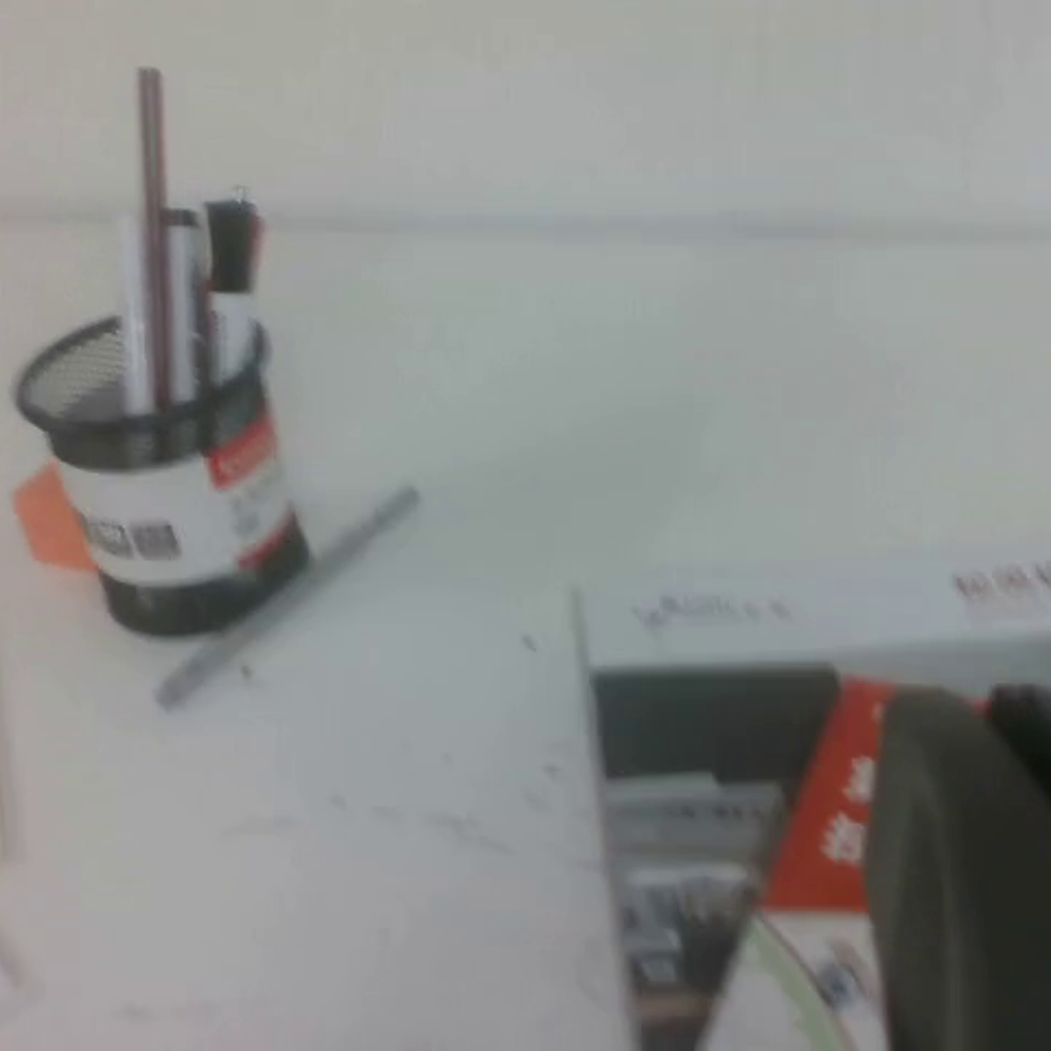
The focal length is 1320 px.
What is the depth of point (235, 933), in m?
0.390
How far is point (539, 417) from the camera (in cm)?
61.7
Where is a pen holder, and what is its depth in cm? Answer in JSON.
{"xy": [171, 515], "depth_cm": 48.3}
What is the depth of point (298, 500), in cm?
58.7
